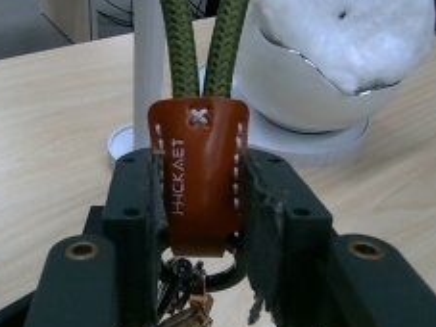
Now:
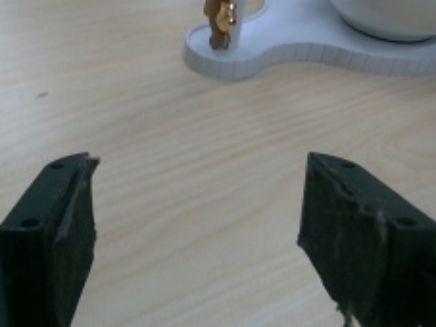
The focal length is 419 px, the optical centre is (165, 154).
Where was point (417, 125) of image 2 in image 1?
hidden
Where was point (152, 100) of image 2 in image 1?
[76, 214]
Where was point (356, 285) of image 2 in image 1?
on the gripper
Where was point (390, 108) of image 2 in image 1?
hidden
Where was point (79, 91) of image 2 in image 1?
[3, 208]
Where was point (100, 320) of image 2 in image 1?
out of view
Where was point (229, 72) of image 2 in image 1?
hidden
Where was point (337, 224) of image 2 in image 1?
on the gripper
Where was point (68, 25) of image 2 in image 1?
out of view
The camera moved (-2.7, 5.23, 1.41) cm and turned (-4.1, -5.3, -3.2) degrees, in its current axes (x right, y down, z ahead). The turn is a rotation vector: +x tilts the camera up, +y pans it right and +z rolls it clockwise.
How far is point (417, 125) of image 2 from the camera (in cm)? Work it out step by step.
In image 1: hidden, so can't triangulate
Depth by eye ~ 26.9 cm
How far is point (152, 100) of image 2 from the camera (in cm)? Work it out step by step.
In image 1: (76, 214)
Lens distortion: small
Corrected for the turn = (76, 214) rotated by (4.1, 5.3, 3.2) degrees = (114, 179)
Parallax in y = 179 - 100 = 79 px
Pixels from centre = 179 - 154 = 25 px
Depth = (focal length * move down - pixels from centre * move ahead) / parallax = (419 * 5.23 - 25 * 1.41) / 79 = (2191.37 - 35.25) / 79 = 2156.12 / 79 = 27.3 cm
